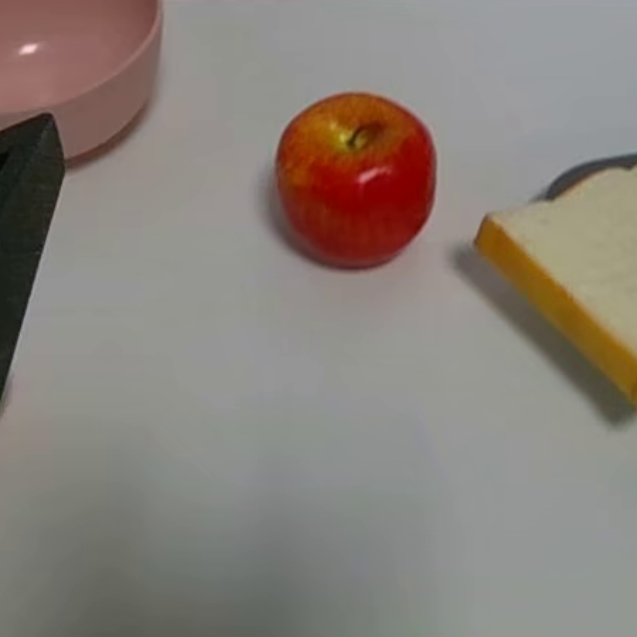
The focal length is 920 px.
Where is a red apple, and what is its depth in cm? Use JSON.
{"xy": [358, 157], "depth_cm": 41.8}
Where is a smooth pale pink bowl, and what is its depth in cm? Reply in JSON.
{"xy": [24, 37], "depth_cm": 57.1}
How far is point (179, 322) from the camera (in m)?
0.445
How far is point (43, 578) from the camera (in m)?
0.365
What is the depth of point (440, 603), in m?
0.352
